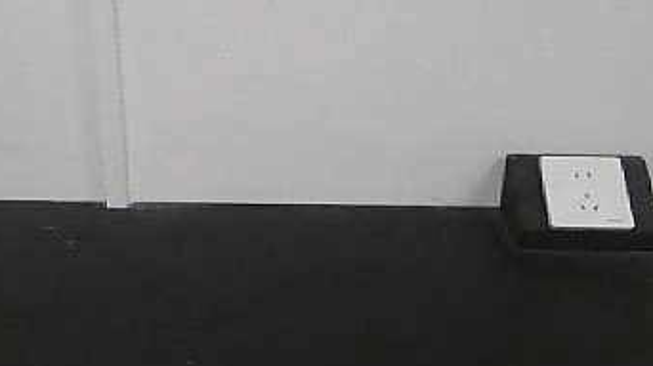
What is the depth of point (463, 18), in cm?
97.1
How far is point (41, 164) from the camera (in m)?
1.060
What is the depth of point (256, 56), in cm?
100.5
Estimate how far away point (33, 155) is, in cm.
105.3
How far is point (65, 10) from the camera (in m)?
0.979
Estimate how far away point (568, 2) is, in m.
0.967
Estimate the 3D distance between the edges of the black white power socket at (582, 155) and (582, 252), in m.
0.108
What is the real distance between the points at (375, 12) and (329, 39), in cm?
5.6
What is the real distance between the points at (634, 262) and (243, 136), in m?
0.434
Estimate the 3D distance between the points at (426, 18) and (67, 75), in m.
0.386
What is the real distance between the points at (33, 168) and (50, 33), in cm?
16.2
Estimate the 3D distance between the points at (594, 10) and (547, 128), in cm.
13.7
